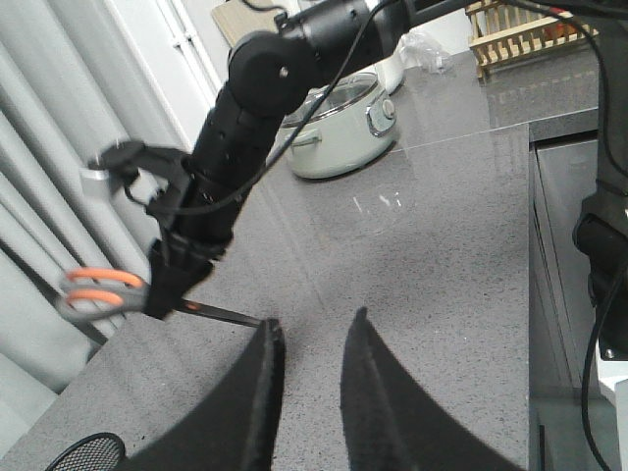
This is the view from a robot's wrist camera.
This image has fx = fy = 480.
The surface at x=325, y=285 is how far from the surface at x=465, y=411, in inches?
approx. 11.2 in
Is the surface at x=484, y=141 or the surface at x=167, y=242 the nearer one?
the surface at x=167, y=242
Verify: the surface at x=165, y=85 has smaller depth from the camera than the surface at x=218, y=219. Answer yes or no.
no
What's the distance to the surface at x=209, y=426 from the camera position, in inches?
approx. 2.8 in
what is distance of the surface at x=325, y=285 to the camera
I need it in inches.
approx. 26.9 in
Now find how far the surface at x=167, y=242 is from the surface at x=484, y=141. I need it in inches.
approx. 25.9 in
